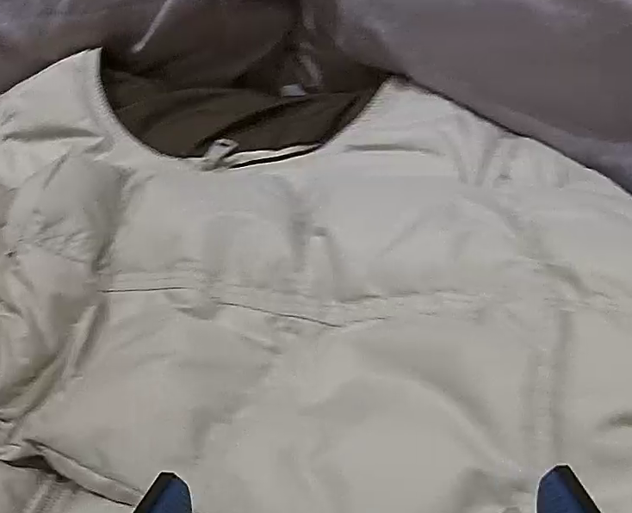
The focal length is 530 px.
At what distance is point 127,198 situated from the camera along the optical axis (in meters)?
0.23

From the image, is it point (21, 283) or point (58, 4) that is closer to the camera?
point (21, 283)

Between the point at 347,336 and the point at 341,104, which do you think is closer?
the point at 347,336

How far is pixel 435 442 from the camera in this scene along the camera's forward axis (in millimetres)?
132

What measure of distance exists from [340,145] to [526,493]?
0.21 metres

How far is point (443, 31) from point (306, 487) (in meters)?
0.25

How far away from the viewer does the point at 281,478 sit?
131 millimetres

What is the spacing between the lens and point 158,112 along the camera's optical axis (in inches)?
11.89

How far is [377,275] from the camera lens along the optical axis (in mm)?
188

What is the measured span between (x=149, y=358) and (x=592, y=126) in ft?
0.86

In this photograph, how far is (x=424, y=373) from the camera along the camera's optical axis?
0.496 ft

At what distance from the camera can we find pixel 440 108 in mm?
291

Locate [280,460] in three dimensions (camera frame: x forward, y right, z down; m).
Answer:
(0.135, -0.010, 0.054)

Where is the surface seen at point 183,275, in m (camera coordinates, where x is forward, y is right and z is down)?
(0.197, -0.050, 0.006)

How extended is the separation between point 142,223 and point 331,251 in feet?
0.27

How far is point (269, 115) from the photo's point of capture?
0.30m

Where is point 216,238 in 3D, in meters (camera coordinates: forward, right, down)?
(0.211, -0.040, -0.008)

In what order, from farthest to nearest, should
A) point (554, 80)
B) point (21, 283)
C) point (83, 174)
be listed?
point (554, 80) → point (83, 174) → point (21, 283)

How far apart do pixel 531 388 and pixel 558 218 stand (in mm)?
90

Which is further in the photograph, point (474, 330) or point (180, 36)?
point (180, 36)

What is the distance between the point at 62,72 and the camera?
29.5 centimetres

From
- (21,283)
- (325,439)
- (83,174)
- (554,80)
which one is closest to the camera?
(325,439)

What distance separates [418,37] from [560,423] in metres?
0.23
